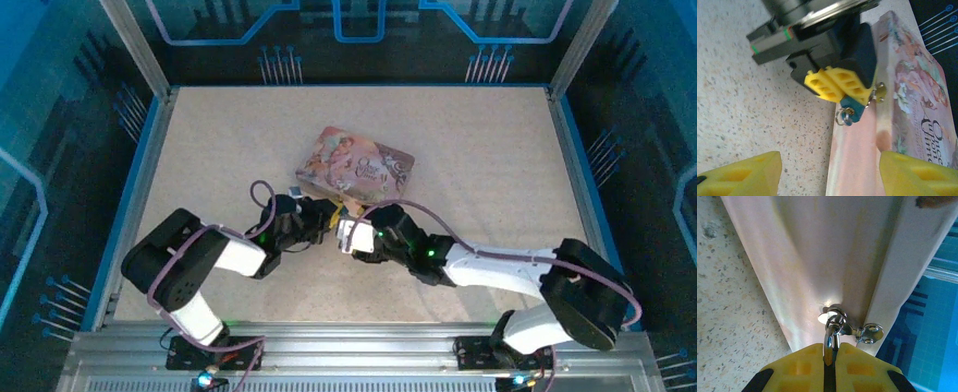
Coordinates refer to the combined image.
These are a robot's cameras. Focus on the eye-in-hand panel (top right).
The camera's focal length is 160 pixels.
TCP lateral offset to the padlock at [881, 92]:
52 mm to the right
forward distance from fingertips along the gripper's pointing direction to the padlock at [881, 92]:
79 mm
